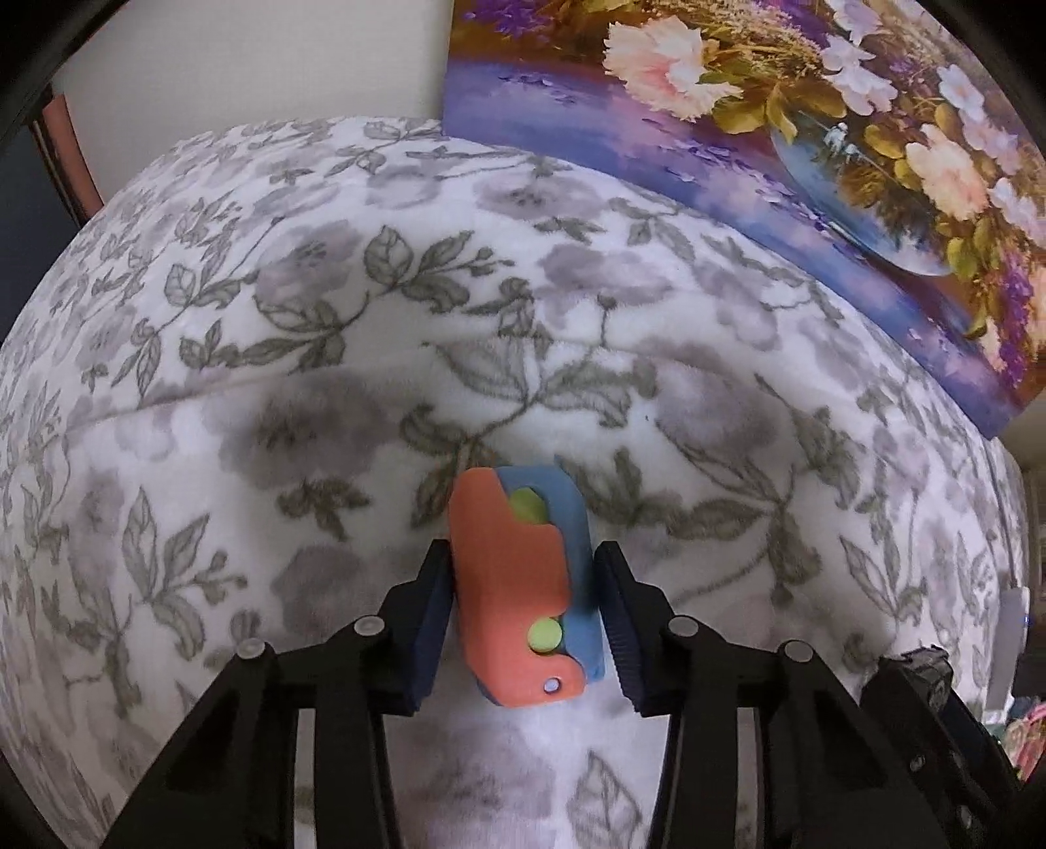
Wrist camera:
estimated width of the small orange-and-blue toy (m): 0.038
